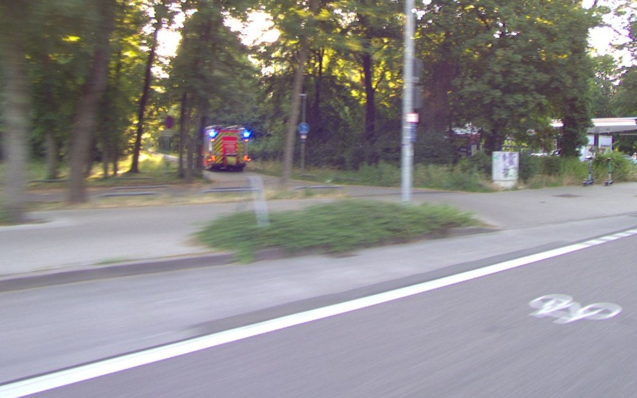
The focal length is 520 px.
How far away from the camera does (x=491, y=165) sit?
21.5 m

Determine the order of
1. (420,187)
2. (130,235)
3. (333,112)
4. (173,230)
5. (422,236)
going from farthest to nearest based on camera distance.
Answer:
(333,112) > (420,187) > (422,236) > (173,230) > (130,235)

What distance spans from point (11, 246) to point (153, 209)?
13.1ft

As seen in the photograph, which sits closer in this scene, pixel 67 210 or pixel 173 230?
pixel 173 230

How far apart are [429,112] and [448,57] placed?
3.60 meters

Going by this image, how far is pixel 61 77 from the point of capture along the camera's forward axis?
77.2ft

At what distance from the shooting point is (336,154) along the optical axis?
3186 centimetres

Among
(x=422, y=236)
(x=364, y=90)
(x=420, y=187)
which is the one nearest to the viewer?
(x=422, y=236)

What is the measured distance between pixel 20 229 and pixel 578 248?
9.10 m

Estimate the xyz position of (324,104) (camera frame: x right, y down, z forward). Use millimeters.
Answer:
(455, -7445, 42335)

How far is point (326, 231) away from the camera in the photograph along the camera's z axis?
8931mm

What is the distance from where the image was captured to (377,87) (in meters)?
33.5

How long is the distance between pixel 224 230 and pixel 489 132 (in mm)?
19052

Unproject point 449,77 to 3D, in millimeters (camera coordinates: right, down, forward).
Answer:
(6354, -5659, 25079)

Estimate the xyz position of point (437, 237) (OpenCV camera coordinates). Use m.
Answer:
(2.27, 0.69, 10.10)

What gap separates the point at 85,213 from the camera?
10.4 metres

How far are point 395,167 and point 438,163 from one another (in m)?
1.95

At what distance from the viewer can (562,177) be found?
75.9ft

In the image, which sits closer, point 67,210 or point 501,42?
point 67,210

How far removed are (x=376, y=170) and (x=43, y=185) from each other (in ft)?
45.1

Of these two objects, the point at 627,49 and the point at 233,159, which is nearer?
the point at 627,49

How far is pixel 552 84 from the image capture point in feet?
70.0

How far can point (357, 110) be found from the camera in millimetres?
37368
